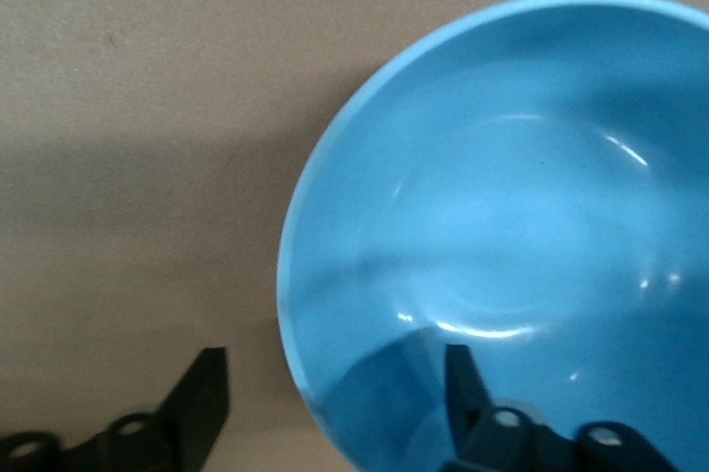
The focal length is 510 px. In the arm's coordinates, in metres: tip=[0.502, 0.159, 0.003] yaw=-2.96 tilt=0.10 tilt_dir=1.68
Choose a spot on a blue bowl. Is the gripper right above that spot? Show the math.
Blue bowl: pixel (546, 192)
Going straight down, the gripper lands at: (337, 367)
Gap right in the picture ≈ 0.066 m
Gap up in the picture ≈ 0.056 m
Picture right, in the arm's axes = (cos(yaw), sin(yaw)) = (cos(-2.96), sin(-2.96)) = (-0.984, -0.181)
Picture up, in the arm's axes = (-sin(yaw), cos(yaw)) = (0.181, -0.984)
Move = gap right × picture right + gap up × picture up = 0.066 × (-0.984, -0.181) + 0.056 × (0.181, -0.984) = (-0.055, -0.067) m
New position = tip + move = (0.502, 0.159) + (-0.055, -0.067) = (0.447, 0.092) m
Length of the move = √((-0.055)² + (-0.067)²) = 0.087 m
Lined up (within 0.02 m)? 0.087 ≥ 0.02, so no
